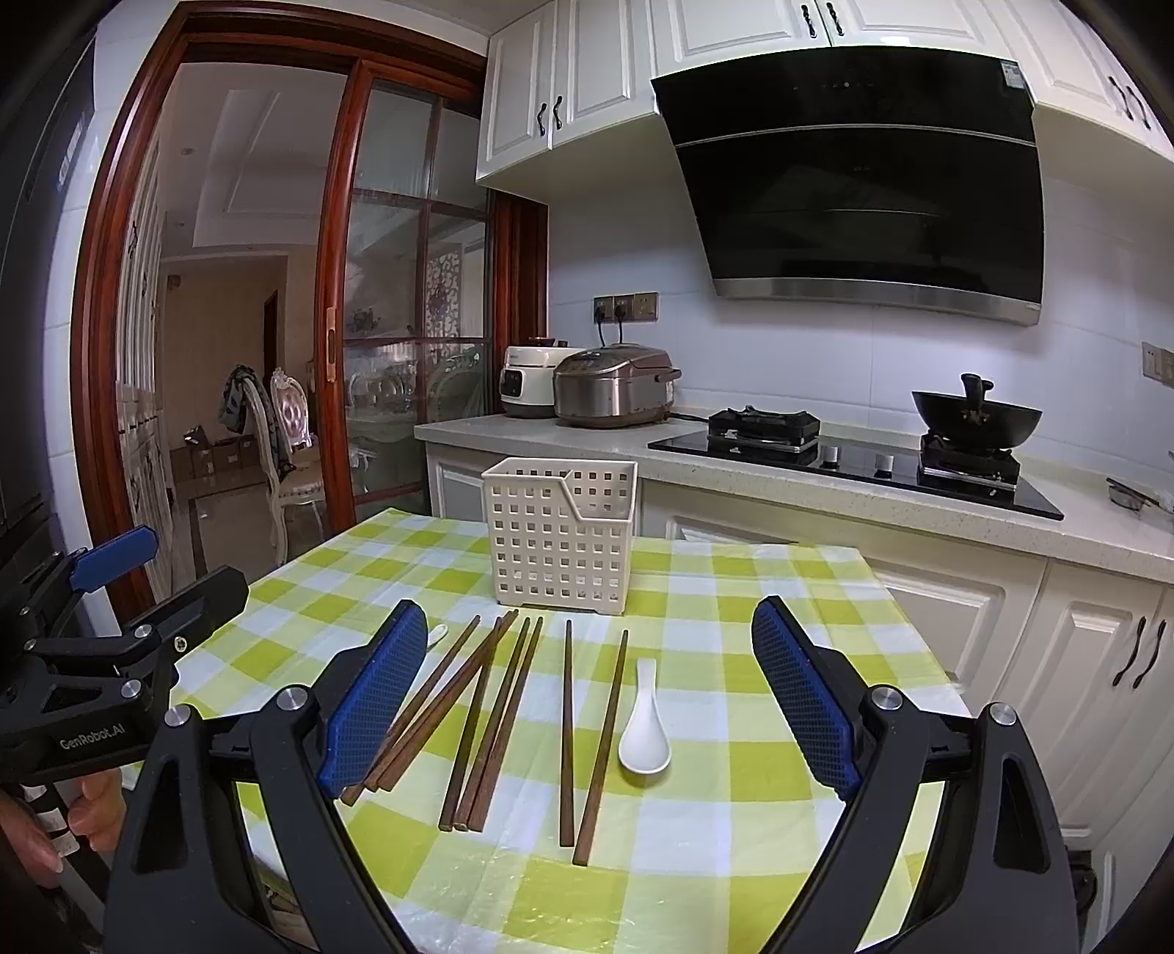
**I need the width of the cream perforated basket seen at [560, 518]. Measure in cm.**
14.4 centimetres

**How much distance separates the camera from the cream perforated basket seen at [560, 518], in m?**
0.435 metres

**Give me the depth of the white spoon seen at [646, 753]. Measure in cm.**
26.2 centimetres

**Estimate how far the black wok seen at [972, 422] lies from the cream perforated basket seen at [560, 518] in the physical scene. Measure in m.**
0.717 metres

